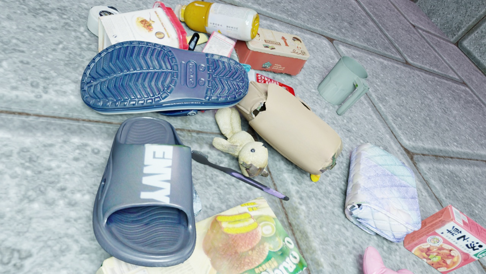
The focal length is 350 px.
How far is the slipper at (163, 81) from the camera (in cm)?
55.3
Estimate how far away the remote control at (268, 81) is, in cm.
79.3
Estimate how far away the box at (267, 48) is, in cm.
85.1
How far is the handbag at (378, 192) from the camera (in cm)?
69.3
